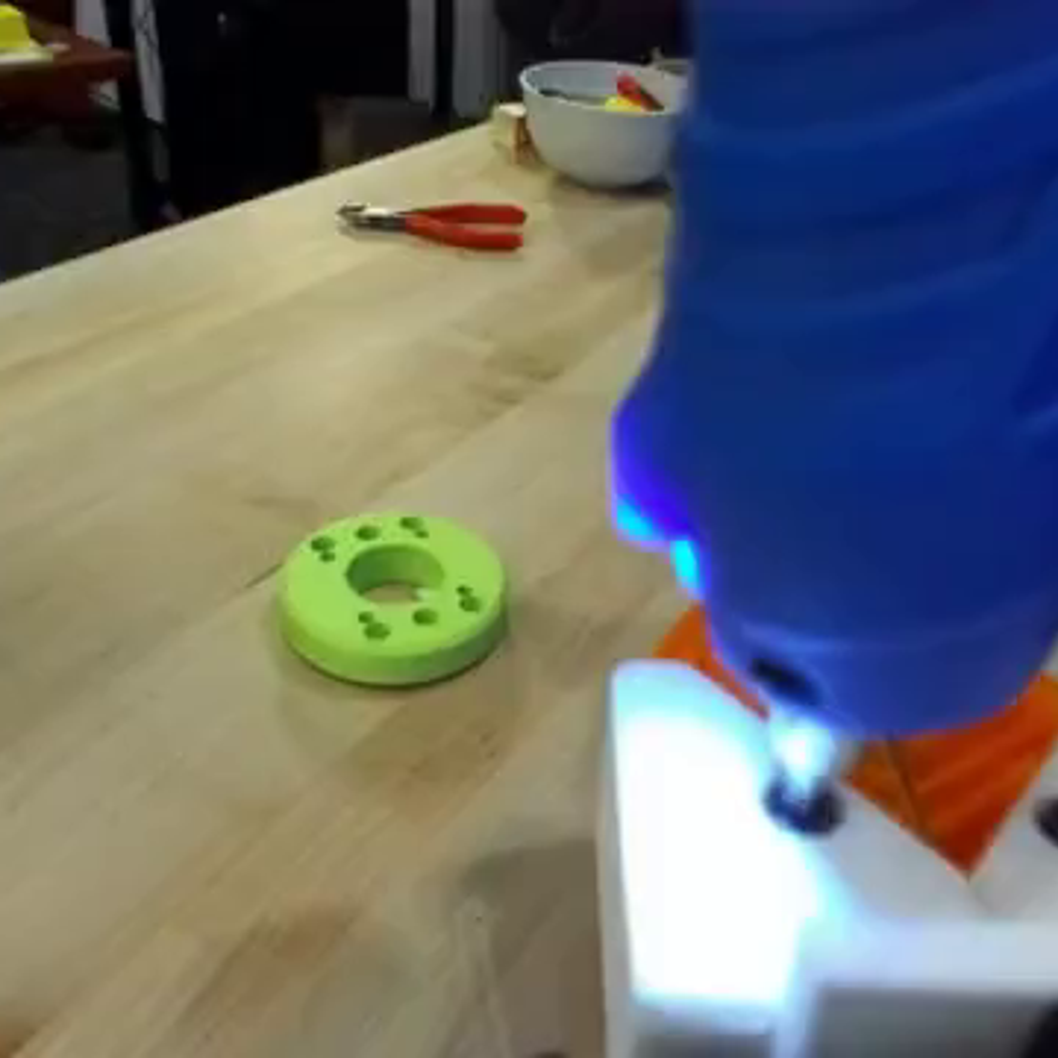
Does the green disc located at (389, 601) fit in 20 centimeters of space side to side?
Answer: Yep.
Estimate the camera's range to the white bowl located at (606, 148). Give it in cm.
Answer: About 83.7 centimeters.
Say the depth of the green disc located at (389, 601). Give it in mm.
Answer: About 431 millimeters.
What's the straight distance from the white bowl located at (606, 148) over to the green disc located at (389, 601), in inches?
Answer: About 21.0 inches.
